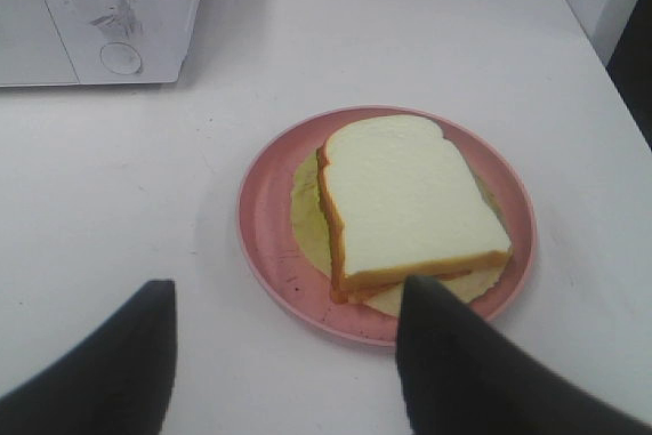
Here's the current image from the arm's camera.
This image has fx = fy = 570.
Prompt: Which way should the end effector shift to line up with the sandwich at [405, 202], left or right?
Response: Right

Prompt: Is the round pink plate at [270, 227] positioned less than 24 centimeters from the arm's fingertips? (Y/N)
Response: N

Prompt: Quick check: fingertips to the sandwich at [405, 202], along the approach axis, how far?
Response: ~24.5 centimeters

